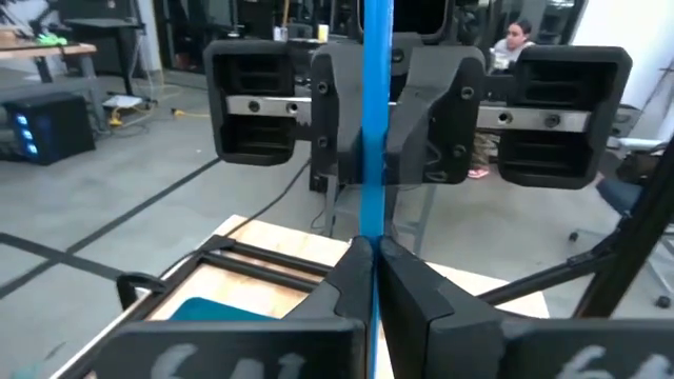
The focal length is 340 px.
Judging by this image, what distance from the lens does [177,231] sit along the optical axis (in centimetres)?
216.1

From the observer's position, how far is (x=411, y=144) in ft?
0.329

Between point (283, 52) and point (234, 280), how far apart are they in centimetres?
62.7

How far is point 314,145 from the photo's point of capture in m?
0.162

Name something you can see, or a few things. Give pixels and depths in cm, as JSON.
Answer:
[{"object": "blue pen", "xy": [375, 125], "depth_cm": 9.8}]

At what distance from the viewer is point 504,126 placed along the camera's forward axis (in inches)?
6.15

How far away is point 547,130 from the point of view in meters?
0.155

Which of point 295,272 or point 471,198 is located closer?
point 295,272

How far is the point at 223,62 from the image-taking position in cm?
16.8

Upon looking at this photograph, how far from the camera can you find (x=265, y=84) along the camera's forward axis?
0.585 ft

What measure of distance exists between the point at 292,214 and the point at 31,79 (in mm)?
3035

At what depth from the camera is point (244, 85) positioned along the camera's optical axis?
180 mm

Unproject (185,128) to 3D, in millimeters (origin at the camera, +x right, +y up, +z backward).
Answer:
(-1738, 721, -3819)

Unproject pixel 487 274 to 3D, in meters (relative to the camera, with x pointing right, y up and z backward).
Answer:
(0.886, -0.491, -2.053)

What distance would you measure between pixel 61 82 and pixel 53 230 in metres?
1.870

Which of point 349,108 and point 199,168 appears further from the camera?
point 199,168

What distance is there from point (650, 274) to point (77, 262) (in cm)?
350.0

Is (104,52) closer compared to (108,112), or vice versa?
(108,112)
